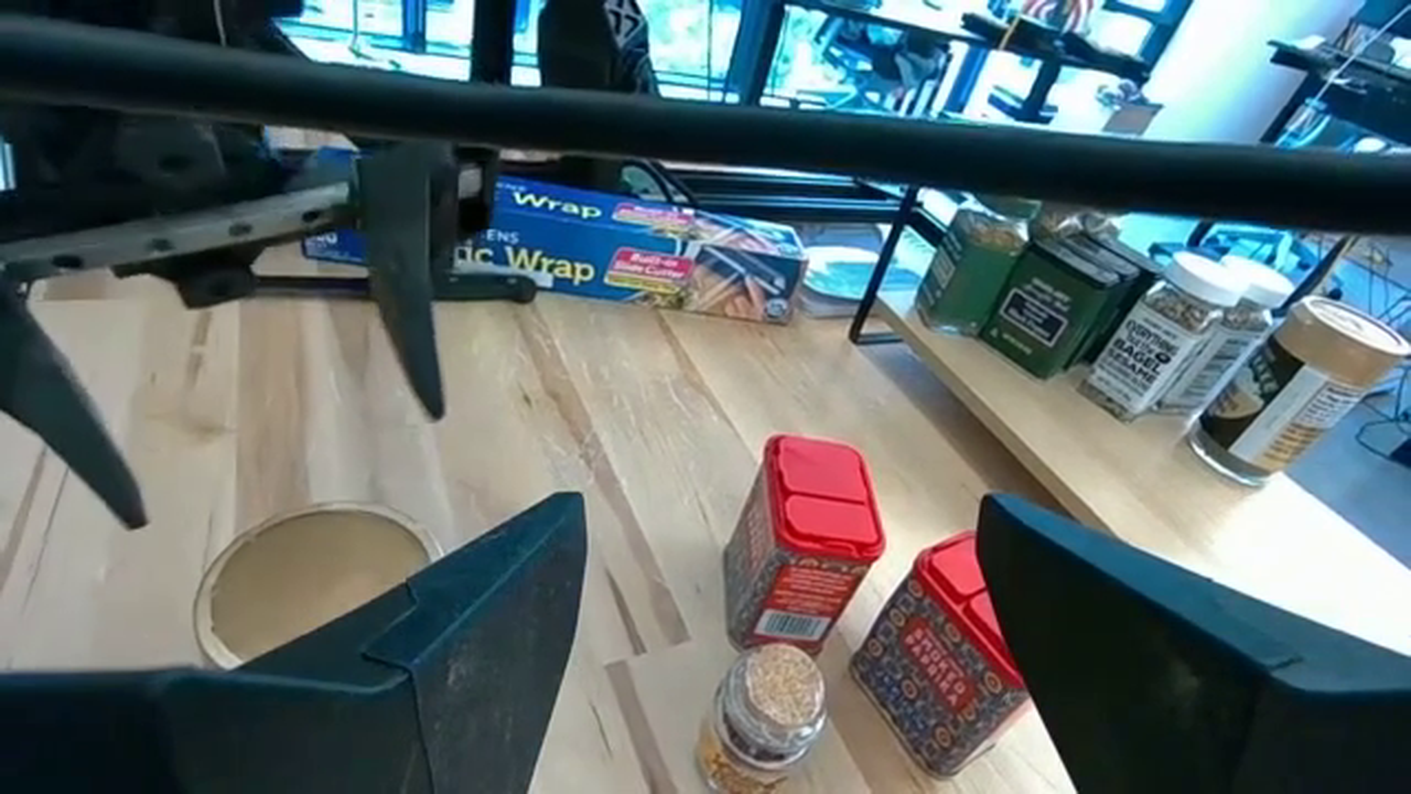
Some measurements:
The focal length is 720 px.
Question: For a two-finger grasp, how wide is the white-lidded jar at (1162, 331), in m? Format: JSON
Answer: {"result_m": 0.043}

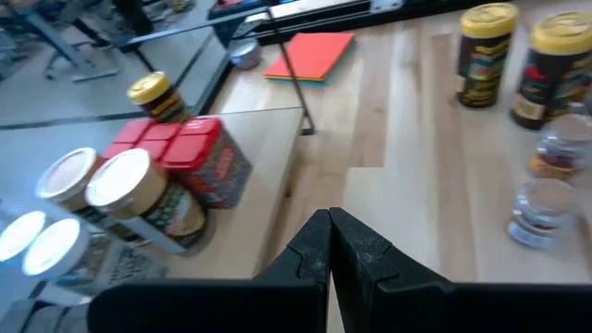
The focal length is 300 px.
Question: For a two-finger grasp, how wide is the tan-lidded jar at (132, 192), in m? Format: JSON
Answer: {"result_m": 0.057}

